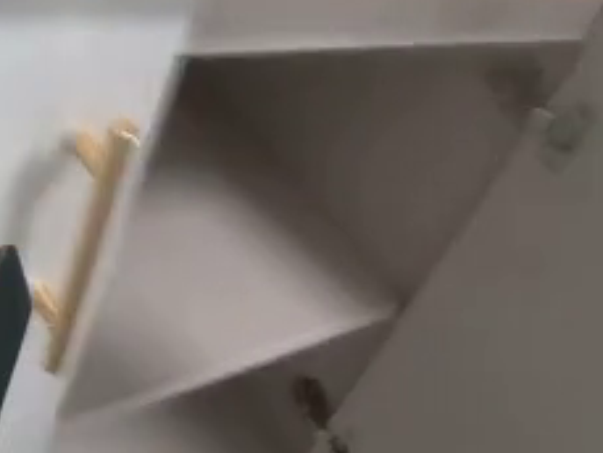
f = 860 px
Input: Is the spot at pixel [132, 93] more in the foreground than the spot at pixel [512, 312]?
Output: yep
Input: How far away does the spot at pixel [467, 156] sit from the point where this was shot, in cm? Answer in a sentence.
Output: It's about 72.8 cm away.
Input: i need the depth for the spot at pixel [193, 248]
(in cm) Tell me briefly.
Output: Depth: 76.0 cm.
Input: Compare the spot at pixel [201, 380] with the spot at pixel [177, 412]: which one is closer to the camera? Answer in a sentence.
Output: The closer one is the spot at pixel [201, 380].
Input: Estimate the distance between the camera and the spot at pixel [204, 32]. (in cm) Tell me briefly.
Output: 36.6 cm, roughly.
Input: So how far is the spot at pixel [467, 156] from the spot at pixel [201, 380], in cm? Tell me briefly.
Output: About 28.8 cm apart.
